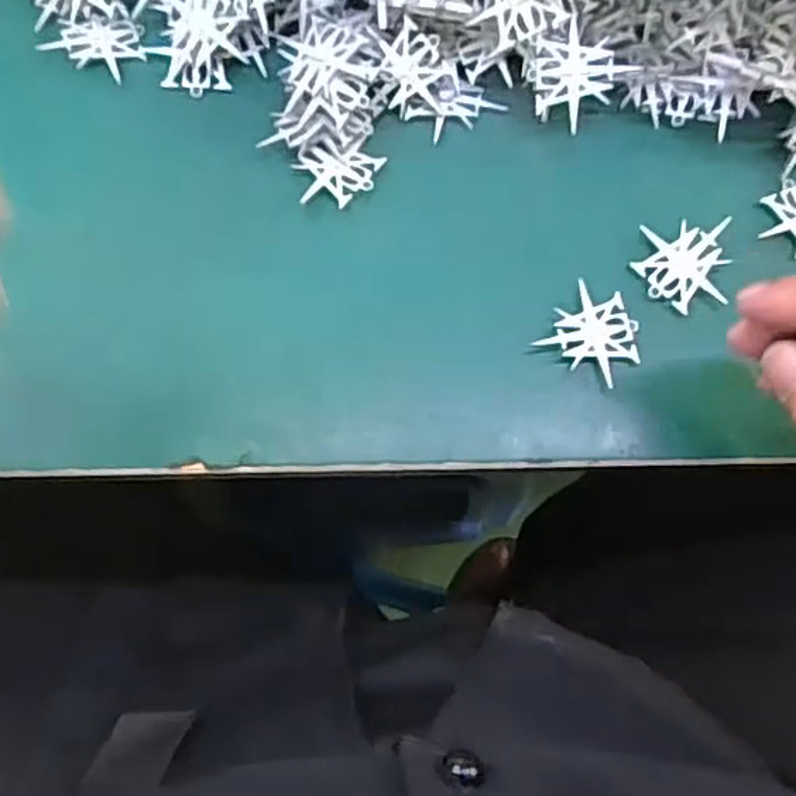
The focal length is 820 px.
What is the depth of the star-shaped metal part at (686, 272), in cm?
31.6
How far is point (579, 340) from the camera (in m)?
0.308
